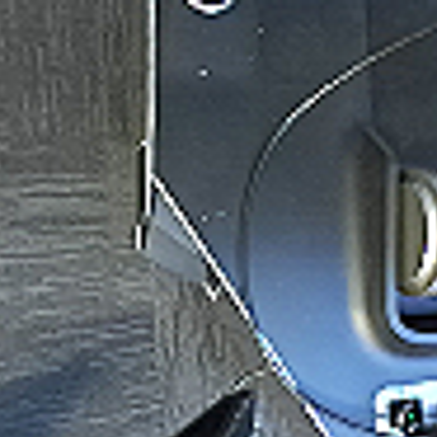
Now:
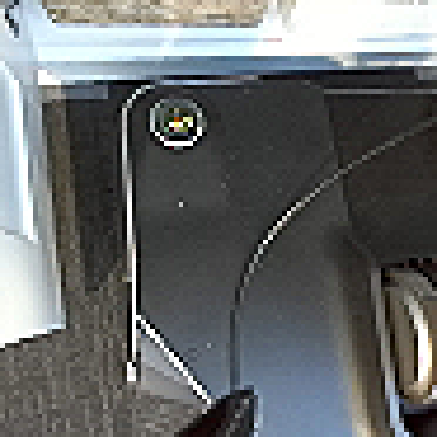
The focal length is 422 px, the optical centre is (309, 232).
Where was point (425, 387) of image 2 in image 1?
[426, 279]
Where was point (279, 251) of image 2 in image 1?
[299, 134]
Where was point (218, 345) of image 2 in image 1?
[231, 215]
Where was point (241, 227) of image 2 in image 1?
[264, 106]
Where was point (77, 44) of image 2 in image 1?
out of view
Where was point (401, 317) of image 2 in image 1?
[414, 212]
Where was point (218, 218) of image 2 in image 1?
[241, 92]
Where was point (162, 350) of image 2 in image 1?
[174, 212]
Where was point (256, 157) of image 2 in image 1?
[286, 36]
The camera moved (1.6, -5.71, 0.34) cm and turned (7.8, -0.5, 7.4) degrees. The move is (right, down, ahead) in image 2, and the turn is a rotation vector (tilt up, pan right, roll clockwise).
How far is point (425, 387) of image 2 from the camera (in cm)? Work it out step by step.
Match in image 1: (426, 279)
Lens distortion: small
Without the rotation = (426, 279) rotated by (-7.8, 0.5, -7.4) degrees = (442, 322)
Shift in y = 322 - 387 = -65 px
Pixels from centre = 322 - 232 = 90 px
Depth = (focal length · move down - pixels from centre · move ahead) / shift = (422 · (-5.71) - 90 · 0.34) / (-65) = (-2409.62 - 30.6) / (-65) = -2440.22 / (-65) = 37.5 cm
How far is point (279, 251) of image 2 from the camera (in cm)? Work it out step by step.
Match in image 1: (299, 134)
Lens distortion: small
Without the rotation = (299, 134) rotated by (-7.8, 0.5, -7.4) degrees = (294, 195)
Shift in y = 195 - 251 = -56 px
Pixels from centre = 195 - 232 = -37 px
Depth = (focal length · move down - pixels from centre · move ahead) / shift = (422 · (-5.71) - (-37) · 0.34) / (-56) = (-2409.62 - (-12.58)) / (-56) = -2397.04 / (-56) = 42.8 cm
